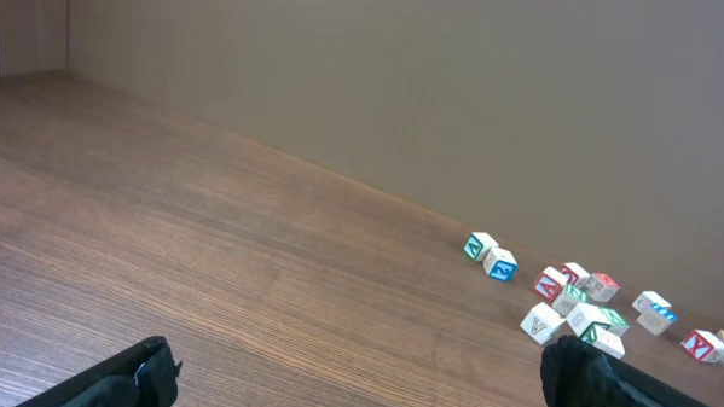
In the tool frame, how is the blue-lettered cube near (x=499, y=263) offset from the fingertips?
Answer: 18cm right, 20cm down, 36cm forward
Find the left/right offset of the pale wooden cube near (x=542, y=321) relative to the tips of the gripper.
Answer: 19cm right
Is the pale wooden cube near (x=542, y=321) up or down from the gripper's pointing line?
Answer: Down
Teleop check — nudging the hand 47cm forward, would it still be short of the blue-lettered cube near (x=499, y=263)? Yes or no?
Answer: No
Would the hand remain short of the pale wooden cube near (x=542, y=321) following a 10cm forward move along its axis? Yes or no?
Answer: Yes
